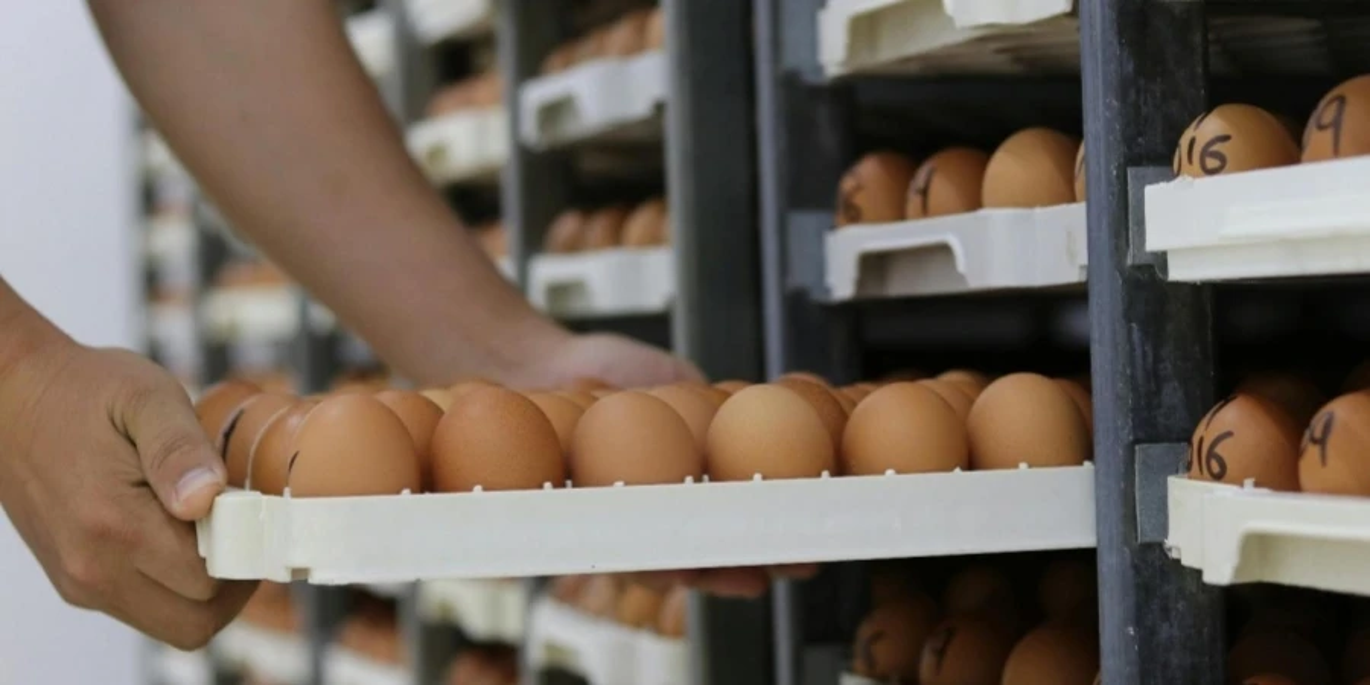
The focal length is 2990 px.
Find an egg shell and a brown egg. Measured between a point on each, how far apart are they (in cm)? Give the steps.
Egg shell: pixel (352, 451), depth ≈ 110.0 cm
Brown egg: pixel (1233, 143), depth ≈ 109.5 cm
Difference in the image plane ≈ 34.2 cm
Depth difference = 110.0 − 109.5 = 0.5 cm
Distance = √(difference in the image plane² + depth difference²) = √(34.2² + 0.5²) = 34.2 cm
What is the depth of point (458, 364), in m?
1.47
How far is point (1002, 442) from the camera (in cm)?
118.5
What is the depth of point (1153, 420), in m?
1.15
